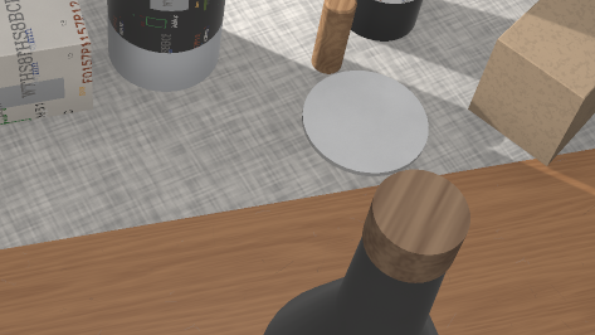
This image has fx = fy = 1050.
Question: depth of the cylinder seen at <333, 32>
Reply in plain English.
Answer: Approximately 0.699 meters.

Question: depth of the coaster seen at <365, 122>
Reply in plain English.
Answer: Approximately 0.712 meters.

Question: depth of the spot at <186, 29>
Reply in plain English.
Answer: Approximately 0.662 meters.

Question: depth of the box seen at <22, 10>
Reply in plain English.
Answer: Approximately 0.645 meters.

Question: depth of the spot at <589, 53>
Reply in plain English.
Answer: Approximately 0.675 meters.

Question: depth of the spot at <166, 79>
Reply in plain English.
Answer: Approximately 0.699 meters.

